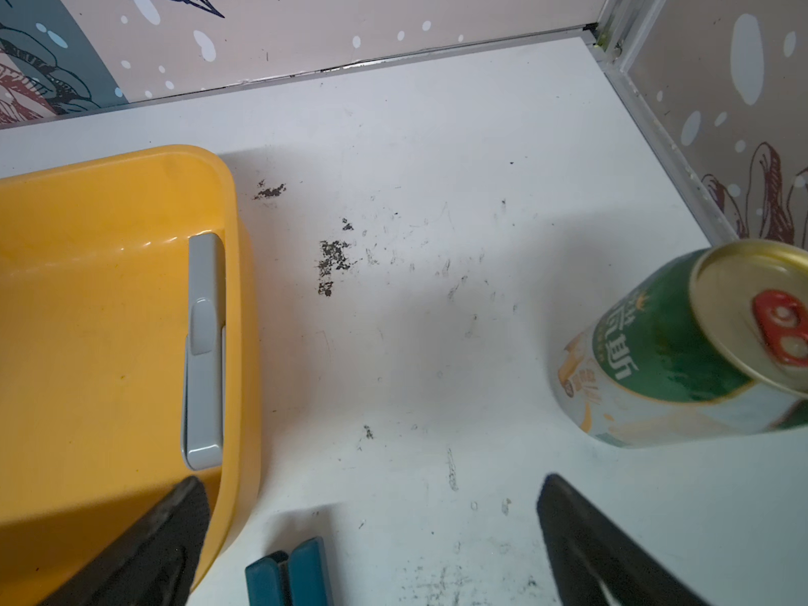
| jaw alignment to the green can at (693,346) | right: 109 mm / up: 22 mm |
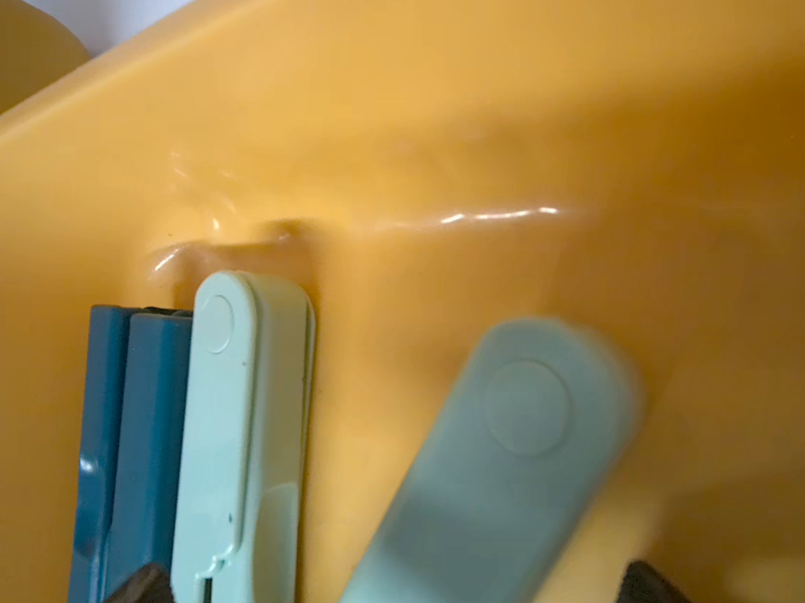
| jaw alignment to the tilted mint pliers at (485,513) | right: 17 mm / up: 14 mm |
